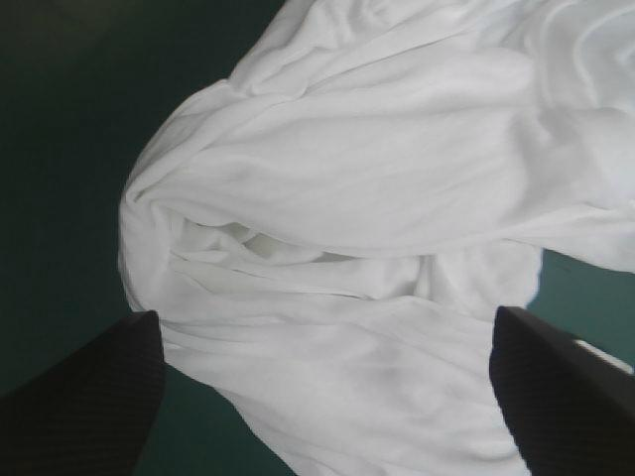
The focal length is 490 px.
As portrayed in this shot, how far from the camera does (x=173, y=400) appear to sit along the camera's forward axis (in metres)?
0.26

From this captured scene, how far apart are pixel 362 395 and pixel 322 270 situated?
82mm

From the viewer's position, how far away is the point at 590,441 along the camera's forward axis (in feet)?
0.27

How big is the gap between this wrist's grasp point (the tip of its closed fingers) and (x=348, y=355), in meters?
0.14

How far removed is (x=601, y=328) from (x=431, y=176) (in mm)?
137

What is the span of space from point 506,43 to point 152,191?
18.0cm

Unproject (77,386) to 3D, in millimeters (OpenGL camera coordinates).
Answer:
(-41, -30, -85)

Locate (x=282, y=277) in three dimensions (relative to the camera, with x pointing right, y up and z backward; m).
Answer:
(-0.015, -0.027, -0.216)

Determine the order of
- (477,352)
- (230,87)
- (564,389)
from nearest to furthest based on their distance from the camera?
(564,389) < (230,87) < (477,352)

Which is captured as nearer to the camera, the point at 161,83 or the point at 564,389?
the point at 564,389

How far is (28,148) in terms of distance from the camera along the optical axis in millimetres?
243

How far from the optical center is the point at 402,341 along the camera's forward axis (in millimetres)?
253

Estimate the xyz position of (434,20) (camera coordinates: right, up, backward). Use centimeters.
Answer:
(5.4, 9.0, -22.9)

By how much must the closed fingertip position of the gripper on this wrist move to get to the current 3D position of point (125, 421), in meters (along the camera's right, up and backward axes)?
(-0.041, -0.011, 0.020)

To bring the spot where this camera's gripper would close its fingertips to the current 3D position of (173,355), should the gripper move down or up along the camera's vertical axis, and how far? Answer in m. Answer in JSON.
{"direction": "down", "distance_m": 0.038}

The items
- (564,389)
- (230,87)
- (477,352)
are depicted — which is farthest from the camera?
(477,352)

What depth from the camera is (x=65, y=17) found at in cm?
23.5

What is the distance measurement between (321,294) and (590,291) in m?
0.15

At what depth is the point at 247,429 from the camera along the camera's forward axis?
0.27 meters

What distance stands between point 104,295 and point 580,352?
0.744 ft

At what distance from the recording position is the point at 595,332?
265mm

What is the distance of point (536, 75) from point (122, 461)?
9.13 inches

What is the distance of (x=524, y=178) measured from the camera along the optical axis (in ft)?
0.73

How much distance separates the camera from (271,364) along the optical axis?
25.4cm

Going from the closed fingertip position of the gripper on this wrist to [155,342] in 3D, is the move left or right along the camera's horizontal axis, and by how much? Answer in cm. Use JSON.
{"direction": "left", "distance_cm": 4.0}

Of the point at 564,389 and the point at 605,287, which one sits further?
the point at 605,287

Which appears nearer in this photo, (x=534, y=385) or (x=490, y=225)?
(x=534, y=385)
